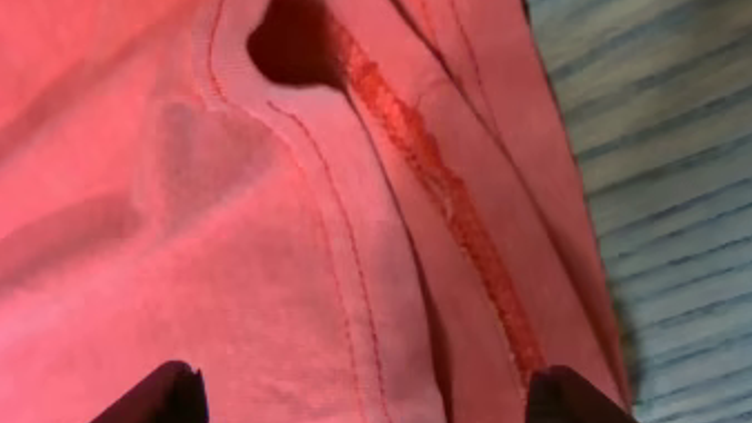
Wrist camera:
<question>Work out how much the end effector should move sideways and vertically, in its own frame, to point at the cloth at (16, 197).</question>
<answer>The alignment correction needed for the cloth at (16, 197) in the gripper's frame is 95 millimeters left and 25 millimeters down.</answer>
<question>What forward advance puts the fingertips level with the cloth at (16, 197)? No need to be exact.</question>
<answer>Around 99 millimeters to go.</answer>
